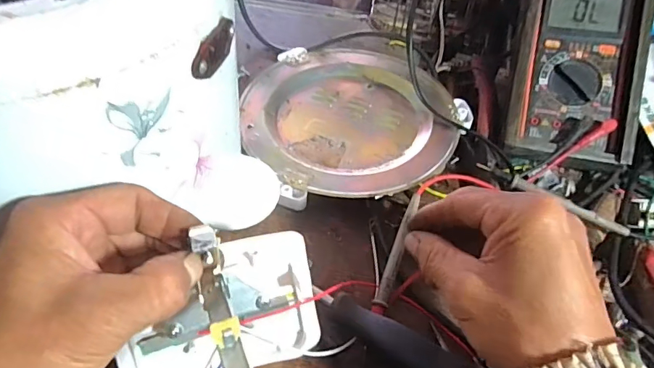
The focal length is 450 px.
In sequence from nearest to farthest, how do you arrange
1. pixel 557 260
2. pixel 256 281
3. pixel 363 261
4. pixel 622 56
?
pixel 557 260 < pixel 256 281 < pixel 363 261 < pixel 622 56

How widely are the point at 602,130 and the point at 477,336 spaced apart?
0.869 ft

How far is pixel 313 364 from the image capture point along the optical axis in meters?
0.302

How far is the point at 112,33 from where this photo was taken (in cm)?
19.1

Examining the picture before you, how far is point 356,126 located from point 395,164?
0.215ft

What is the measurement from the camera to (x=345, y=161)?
0.404 meters

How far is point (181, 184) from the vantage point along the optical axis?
27.9 cm

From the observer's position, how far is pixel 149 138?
0.237 metres

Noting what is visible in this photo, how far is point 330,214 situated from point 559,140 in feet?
0.709

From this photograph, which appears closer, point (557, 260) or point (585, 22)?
point (557, 260)

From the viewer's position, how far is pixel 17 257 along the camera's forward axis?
18.5 centimetres

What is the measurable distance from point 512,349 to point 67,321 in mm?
187

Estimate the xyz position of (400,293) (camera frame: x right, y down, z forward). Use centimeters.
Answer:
(5.5, 8.2, 33.6)

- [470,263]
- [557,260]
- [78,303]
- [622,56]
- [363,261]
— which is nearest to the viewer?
[78,303]

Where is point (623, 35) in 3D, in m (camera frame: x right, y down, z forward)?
(0.269, -0.135, 0.410)

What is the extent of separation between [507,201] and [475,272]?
0.128 feet

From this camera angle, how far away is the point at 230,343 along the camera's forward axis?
19.9 centimetres

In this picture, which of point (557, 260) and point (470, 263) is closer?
point (557, 260)

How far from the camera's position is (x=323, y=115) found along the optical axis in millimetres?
449

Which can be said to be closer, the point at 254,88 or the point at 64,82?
the point at 64,82

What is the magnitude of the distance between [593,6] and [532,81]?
89 mm

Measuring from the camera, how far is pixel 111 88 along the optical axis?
7.95 inches

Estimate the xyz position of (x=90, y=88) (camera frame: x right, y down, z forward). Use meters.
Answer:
(-0.101, -0.041, 0.194)
